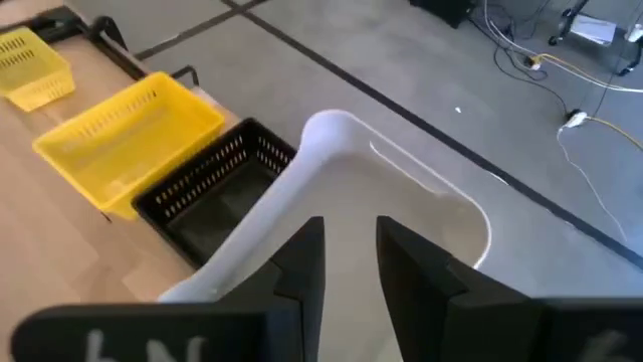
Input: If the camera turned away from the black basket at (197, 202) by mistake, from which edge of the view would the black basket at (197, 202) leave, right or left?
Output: left
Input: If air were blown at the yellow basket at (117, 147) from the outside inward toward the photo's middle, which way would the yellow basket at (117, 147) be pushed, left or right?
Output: right
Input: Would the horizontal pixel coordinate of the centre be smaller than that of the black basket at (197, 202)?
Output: no
